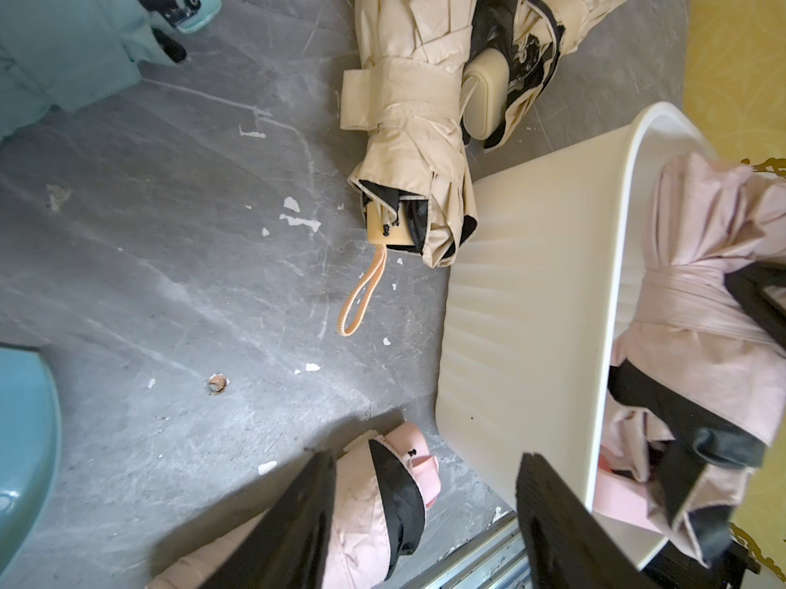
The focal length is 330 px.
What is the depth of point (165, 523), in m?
0.170
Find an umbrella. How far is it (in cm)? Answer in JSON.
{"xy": [700, 387], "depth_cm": 15.7}
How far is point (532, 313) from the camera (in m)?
0.185
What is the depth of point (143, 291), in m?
0.158
